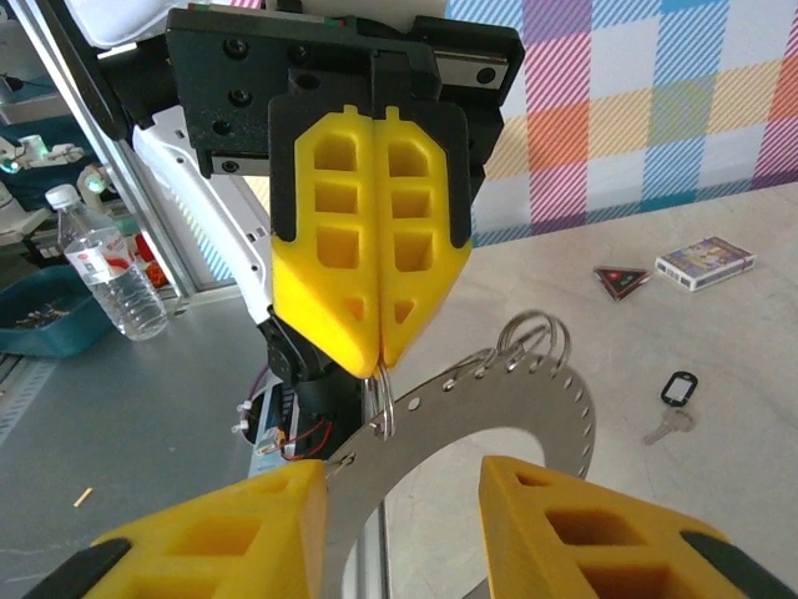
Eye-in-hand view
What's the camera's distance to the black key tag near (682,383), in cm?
46.5 cm
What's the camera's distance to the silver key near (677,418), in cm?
43.8 cm
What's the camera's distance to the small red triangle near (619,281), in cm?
59.6 cm
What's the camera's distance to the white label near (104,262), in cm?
62.9 cm
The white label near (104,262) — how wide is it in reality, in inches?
1.8 in
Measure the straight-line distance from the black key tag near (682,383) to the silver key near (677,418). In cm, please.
4.3 cm
